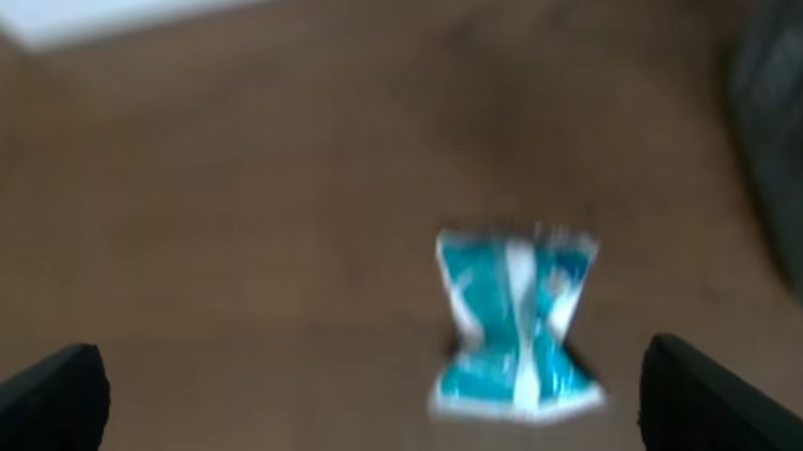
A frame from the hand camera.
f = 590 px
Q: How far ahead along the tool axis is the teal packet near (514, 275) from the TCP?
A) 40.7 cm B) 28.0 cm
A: B
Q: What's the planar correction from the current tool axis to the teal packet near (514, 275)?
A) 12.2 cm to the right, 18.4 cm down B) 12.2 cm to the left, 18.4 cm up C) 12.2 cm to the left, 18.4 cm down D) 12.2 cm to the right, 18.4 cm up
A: A
